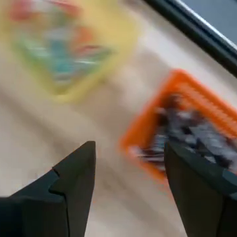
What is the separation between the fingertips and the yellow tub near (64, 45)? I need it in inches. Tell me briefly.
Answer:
The yellow tub near (64, 45) is 8.7 inches away.
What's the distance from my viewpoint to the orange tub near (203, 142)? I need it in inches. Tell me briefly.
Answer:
The orange tub near (203, 142) sits about 9.6 inches away.
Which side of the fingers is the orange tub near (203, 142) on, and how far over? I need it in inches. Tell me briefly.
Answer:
About 3.5 inches to the right, I think.
